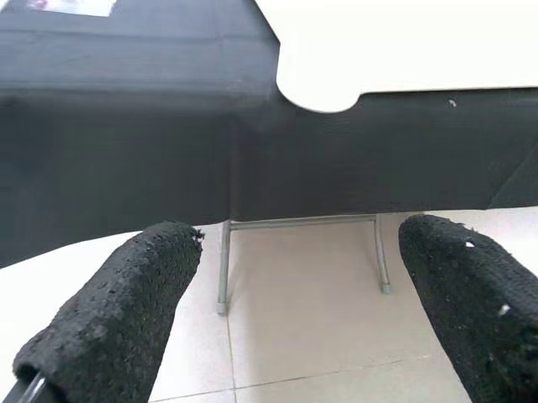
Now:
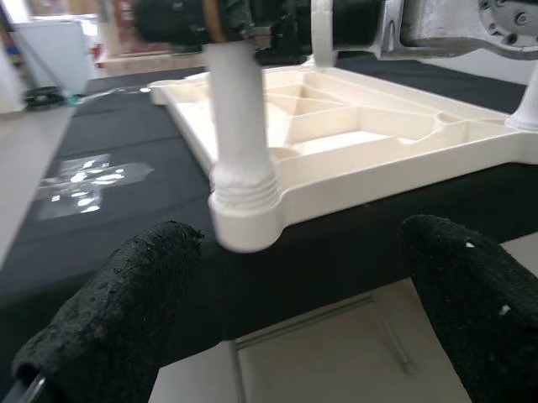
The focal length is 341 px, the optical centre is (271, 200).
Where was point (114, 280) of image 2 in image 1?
on the gripper
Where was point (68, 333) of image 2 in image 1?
on the gripper
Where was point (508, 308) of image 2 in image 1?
on the gripper
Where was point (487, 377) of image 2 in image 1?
on the gripper
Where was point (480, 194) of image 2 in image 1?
out of view
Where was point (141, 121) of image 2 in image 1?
out of view
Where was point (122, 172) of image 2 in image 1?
out of view
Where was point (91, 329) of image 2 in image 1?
on the gripper
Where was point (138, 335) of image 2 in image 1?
on the gripper
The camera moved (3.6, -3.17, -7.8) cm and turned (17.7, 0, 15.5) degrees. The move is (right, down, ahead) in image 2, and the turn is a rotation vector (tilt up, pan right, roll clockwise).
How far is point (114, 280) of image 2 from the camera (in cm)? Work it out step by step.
Same point in image 1: it moves with the camera, so can't triangulate
Depth ≈ 6.5 cm
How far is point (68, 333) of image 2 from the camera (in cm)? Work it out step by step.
Same point in image 1: it moves with the camera, so can't triangulate
Depth ≈ 5.4 cm
